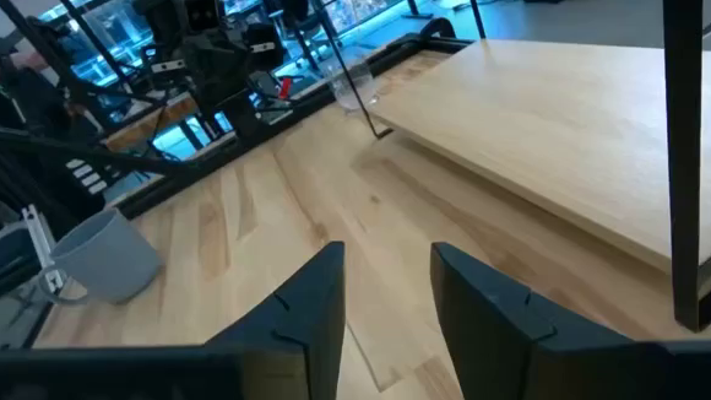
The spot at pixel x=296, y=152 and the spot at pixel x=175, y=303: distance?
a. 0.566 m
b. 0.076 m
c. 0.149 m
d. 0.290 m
d.
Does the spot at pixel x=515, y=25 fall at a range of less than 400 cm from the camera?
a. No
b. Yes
b.
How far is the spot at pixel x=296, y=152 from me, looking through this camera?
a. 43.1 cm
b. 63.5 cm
b.
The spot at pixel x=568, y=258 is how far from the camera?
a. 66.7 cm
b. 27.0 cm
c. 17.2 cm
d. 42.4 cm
b.
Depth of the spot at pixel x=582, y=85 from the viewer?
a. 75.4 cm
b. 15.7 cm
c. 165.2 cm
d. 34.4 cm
d.
